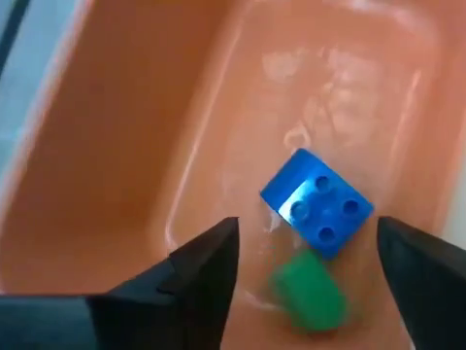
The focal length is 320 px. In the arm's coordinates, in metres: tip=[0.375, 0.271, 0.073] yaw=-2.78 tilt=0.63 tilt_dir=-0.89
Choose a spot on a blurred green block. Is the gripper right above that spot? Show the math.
Blurred green block: pixel (311, 291)
Going straight down, the gripper lands at: (317, 237)
Offset right in the image: about -0.004 m
Offset up in the image: about -0.022 m
Image right, in the arm's axes = (cos(yaw), sin(yaw)) = (cos(-2.78), sin(-2.78)) = (-0.935, -0.354)
Image up, in the arm's axes = (-sin(yaw), cos(yaw)) = (0.354, -0.935)
Move = offset right * image right + offset up * image up = -0.004 * (-0.935, -0.354) + (-0.022) * (0.354, -0.935) = (-0.004, 0.022) m
New position = tip + move = (0.375, 0.271) + (-0.004, 0.022) = (0.371, 0.293) m
Length of the move = sqrt((-0.004)^2 + 0.022^2) = 0.022 m
Lined up (within 0.02 m)? 0.022 >= 0.02, so no
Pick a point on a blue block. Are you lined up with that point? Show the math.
Blue block: pixel (316, 202)
Going straight down, the gripper lands at: (317, 237)
Offset right in the image: about 0.000 m
Offset up in the image: about 0.016 m
Image right, in the arm's axes = (cos(yaw), sin(yaw)) = (cos(-2.78), sin(-2.78)) = (-0.935, -0.354)
Image up, in the arm's axes = (-sin(yaw), cos(yaw)) = (0.354, -0.935)
Move = offset right * image right + offset up * image up = 0.000 * (-0.935, -0.354) + 0.016 * (0.354, -0.935) = (0.006, -0.015) m
New position = tip + move = (0.375, 0.271) + (0.006, -0.015) = (0.381, 0.256) m
Length of the move = sqrt(0.006^2 + (-0.015)^2) = 0.016 m
Lined up (within 0.02 m)? 0.016 < 0.02, so yes
